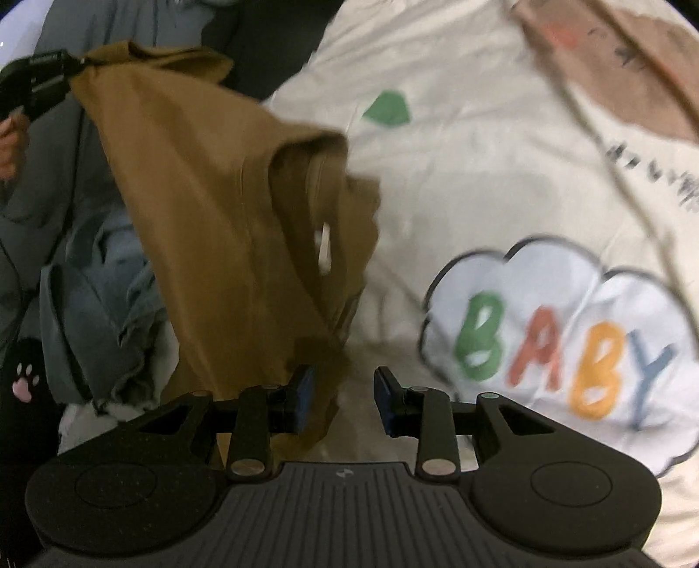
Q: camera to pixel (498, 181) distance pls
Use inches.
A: Approximately 6.8 in
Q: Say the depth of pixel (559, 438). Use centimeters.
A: Approximately 5.9 cm
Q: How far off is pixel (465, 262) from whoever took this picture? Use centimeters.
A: Approximately 17.6 cm
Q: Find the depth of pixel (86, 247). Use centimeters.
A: Approximately 36.5 cm
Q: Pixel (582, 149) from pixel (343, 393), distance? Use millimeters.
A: Approximately 215 mm
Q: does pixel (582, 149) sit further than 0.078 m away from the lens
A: Yes
